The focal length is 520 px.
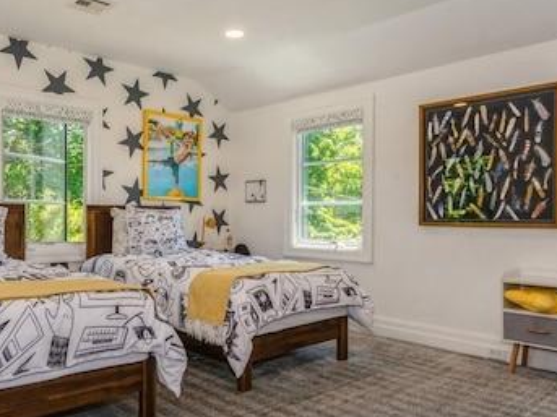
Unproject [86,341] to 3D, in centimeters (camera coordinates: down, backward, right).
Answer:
(64, -239, -92)

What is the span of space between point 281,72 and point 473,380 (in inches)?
126

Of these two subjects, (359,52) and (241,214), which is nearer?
(359,52)

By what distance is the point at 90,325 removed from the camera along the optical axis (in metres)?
2.41

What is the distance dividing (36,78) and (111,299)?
112 inches

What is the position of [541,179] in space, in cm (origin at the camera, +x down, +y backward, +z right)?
(-20, -399, 185)

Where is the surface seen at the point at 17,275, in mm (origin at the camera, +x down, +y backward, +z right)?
(409, -3032, -1609)

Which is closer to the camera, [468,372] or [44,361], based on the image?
[44,361]

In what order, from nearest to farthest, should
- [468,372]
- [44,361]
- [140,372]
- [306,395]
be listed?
[44,361] → [140,372] → [306,395] → [468,372]

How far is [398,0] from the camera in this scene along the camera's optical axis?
3.77m

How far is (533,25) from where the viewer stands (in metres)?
3.88

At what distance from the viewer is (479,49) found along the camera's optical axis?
4275 mm

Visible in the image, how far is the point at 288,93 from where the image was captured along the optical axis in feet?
18.1

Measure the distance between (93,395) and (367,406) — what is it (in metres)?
1.54

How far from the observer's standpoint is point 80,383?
242 cm

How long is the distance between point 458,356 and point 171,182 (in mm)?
3198

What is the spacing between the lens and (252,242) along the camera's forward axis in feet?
19.8

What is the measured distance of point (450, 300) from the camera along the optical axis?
14.6ft

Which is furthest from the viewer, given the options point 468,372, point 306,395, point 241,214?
point 241,214

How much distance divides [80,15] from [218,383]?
286 cm

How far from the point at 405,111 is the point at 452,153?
2.02 ft

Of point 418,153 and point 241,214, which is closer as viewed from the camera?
point 418,153

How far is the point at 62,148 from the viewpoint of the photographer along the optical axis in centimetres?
473
